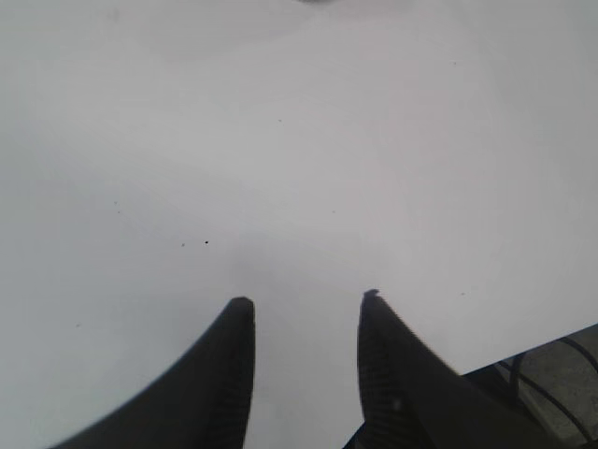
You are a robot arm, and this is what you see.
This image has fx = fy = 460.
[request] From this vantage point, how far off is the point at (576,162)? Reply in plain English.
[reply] The point at (576,162) sits 0.30 m from the camera.
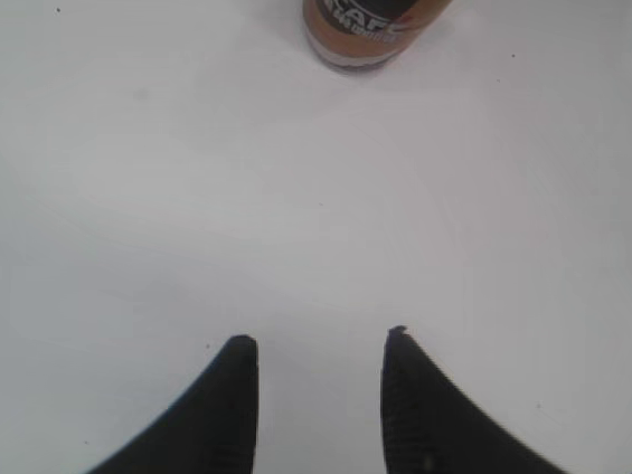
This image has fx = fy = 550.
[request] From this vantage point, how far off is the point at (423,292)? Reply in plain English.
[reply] The point at (423,292) sits 0.28 m from the camera.
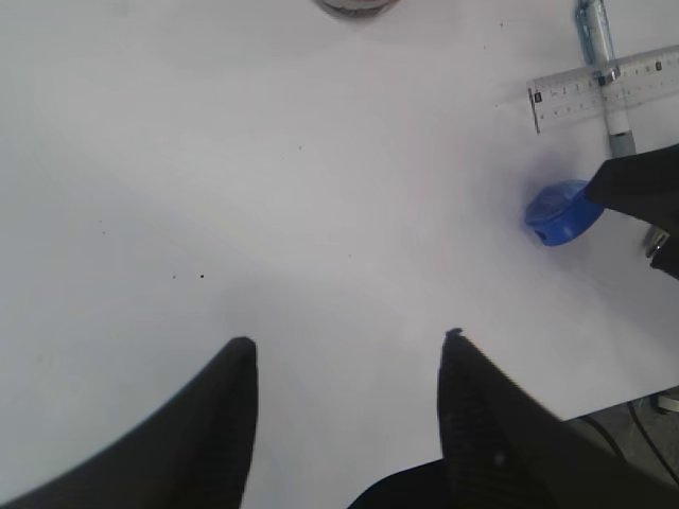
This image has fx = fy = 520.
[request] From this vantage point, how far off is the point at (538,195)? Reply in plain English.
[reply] The point at (538,195) sits 0.31 m from the camera.
